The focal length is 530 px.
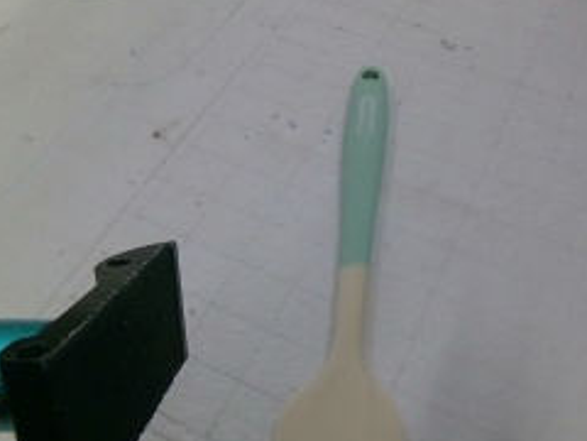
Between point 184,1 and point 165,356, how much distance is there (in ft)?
0.819

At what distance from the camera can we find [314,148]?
9.14 inches

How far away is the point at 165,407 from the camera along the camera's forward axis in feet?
0.577

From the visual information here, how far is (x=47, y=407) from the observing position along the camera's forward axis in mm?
66

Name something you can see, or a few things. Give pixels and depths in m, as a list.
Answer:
- spatula [353,317]: 0.187 m

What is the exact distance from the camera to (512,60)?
25.3 centimetres

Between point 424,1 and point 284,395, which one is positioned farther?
point 424,1

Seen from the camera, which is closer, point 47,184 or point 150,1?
point 47,184

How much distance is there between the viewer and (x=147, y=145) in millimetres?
241

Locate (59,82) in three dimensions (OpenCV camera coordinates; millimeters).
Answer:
(-110, -66, 269)

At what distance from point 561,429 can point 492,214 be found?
0.084 m

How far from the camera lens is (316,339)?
18.4 centimetres

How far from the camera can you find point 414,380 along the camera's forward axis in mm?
172

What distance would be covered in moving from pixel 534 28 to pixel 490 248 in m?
0.139

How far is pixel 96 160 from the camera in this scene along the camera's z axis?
0.784 feet

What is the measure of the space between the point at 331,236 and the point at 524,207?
0.079 m

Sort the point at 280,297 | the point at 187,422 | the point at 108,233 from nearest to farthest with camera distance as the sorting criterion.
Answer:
the point at 187,422 → the point at 280,297 → the point at 108,233

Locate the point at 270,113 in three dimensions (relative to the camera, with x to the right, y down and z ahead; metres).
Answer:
(-0.010, -0.048, 0.246)
